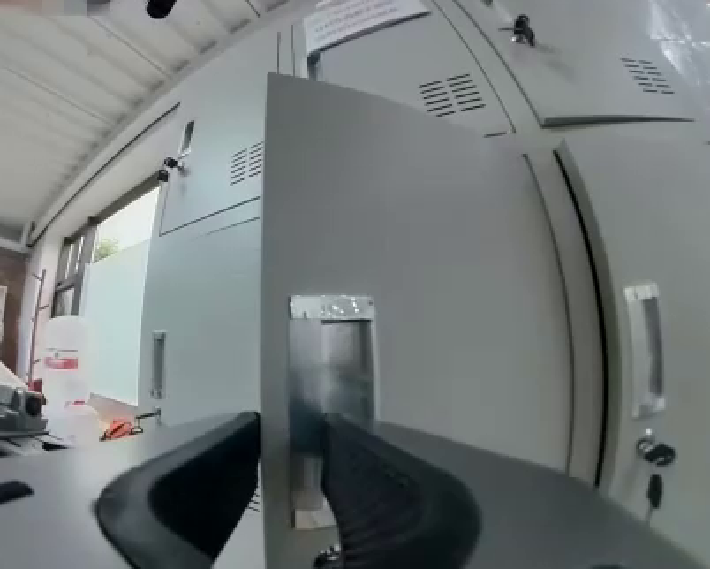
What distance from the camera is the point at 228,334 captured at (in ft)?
1.016

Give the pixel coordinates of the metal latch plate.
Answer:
(331, 356)

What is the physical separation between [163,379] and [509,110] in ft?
1.921

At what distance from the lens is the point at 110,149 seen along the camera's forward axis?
1459 millimetres

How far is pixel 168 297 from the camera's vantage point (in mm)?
358

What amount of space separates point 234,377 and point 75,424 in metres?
1.346

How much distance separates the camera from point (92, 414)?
0.831m

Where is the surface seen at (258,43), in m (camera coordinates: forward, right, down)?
(0.447, -0.180, -0.541)

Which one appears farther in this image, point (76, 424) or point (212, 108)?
point (76, 424)

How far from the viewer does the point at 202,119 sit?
0.441 metres

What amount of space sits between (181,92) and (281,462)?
6.740ft

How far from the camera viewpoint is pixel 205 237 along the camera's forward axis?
14.09 inches

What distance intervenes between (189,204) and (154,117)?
180.6 cm

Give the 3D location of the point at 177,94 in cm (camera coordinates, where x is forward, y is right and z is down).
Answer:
(126.4, -107.9, -127.3)

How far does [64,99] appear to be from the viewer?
1004 millimetres

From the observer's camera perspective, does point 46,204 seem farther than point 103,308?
Yes

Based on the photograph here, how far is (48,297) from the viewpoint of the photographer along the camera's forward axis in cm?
202.0

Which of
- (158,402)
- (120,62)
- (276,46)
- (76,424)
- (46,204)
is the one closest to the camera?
(158,402)
